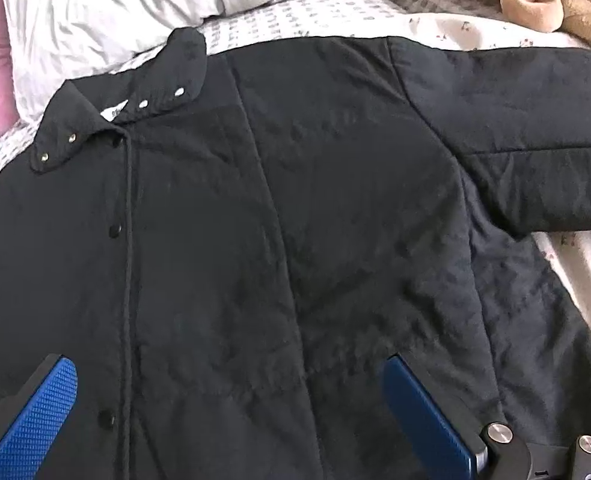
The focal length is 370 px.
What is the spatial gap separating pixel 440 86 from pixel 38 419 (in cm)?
30.7

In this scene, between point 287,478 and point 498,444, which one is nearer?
point 498,444

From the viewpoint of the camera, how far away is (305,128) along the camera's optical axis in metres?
0.258

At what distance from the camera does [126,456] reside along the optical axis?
158mm

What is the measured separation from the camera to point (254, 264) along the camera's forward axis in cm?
21.2

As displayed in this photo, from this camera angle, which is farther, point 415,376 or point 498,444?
point 415,376

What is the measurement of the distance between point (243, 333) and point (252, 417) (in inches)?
1.78

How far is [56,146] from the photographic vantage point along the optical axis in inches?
11.43

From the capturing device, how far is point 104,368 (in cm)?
19.1

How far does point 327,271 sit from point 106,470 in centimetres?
16.8

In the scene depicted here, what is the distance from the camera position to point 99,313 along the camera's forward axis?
0.695 ft

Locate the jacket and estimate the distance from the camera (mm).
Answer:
(260, 248), 217 mm

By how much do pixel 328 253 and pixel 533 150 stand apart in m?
0.155

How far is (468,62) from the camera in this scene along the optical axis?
0.879 feet

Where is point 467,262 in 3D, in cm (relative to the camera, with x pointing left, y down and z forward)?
(-10.0, 1.3, 19.8)

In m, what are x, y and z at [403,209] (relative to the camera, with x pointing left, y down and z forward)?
(-0.066, -0.018, 0.218)

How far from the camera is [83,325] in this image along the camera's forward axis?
20.9cm

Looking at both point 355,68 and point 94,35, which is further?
point 94,35
